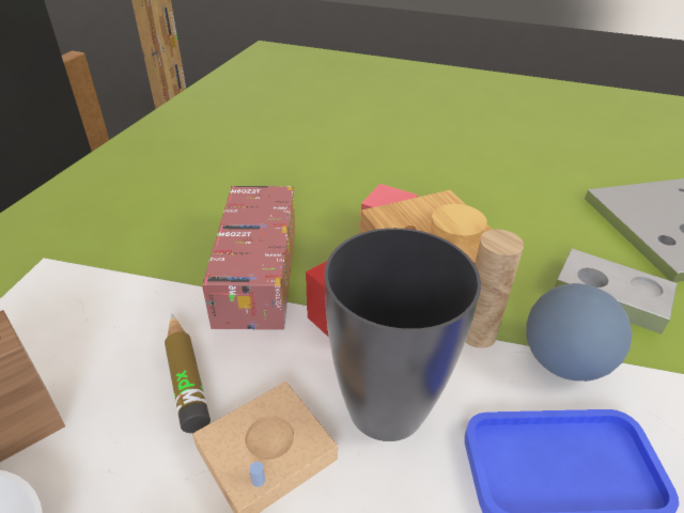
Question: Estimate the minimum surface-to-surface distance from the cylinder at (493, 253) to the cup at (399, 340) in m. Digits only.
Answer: 0.046

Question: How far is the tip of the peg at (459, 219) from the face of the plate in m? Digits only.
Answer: 0.010

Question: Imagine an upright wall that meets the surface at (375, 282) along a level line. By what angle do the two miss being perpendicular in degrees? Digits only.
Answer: 85

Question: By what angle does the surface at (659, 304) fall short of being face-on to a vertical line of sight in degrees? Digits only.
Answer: 0

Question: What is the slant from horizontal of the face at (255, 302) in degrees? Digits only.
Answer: 90

